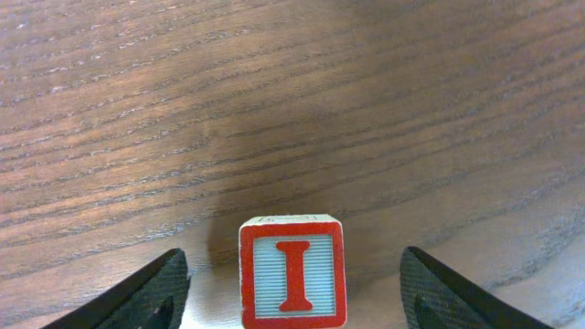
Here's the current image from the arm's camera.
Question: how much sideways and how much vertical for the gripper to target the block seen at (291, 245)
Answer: right by 0.1 cm, up by 1.6 cm

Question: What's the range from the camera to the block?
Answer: 8.2 cm

